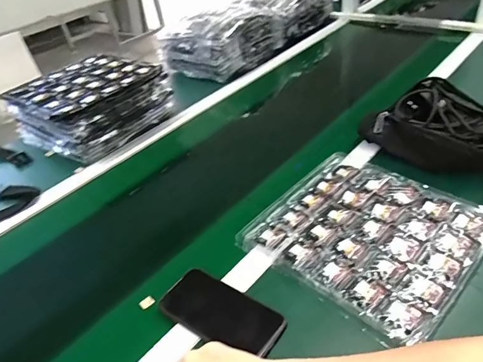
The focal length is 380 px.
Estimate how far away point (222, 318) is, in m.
0.48
